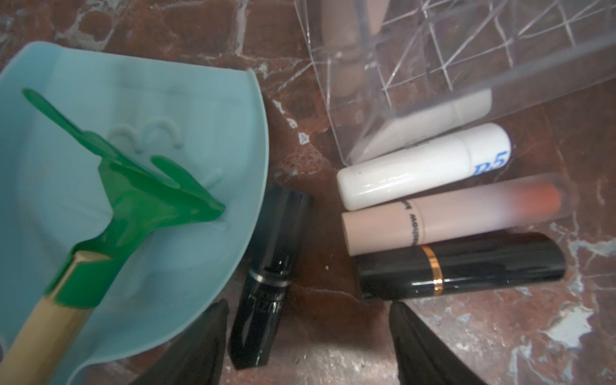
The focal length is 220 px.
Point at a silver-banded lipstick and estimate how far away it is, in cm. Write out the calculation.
Pixel: (267, 273)
Opposite edges: (247, 274), (290, 284)
Span in the image = √((290 - 247)² + (284 - 274)²) = 44 px
True span ≈ 1.9 cm
Depth = focal length × true span / span in the image = 220 × 1.9 / 44 = 9.5 cm
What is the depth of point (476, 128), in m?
0.09
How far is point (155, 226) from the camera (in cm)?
10.4
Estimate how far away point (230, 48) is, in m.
0.12
